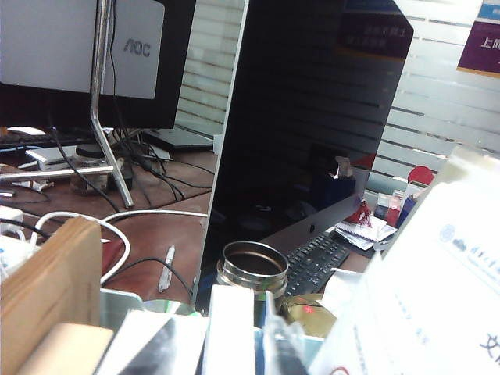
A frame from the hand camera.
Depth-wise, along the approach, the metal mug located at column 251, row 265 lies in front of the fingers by 25 centimetres.
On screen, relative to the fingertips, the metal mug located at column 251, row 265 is higher.
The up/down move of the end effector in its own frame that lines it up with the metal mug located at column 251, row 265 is 20 centimetres down.
